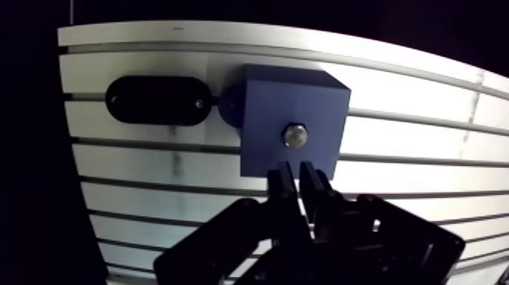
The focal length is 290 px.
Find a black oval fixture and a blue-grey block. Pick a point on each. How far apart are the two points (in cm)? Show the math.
Black oval fixture: at (157, 100), depth ≈ 25.4 cm
Blue-grey block: at (294, 96), depth ≈ 19.5 cm
Difference across the image ≈ 11.2 cm
Depth difference = 25.4 - 19.5 = 5.9 cm
Distance = √(difference across the image² + depth difference²) = √(11.2² + 5.9²) = 12.7 cm
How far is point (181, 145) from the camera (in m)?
0.294
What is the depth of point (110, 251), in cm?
35.7
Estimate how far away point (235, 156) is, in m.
0.293
